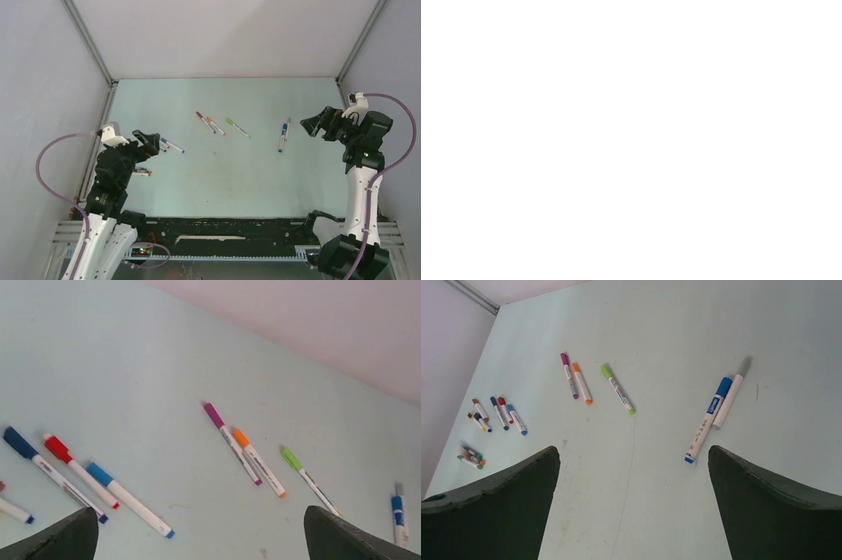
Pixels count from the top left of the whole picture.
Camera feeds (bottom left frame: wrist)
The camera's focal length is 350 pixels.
Input: what's the side-to-side gap from the fingers to the pens at pixel x=58, y=478
Output: Left 15.1 centimeters
Input: how far away is the pens at pixel x=58, y=478 from the camera in this shot
Output: 36.6 centimeters
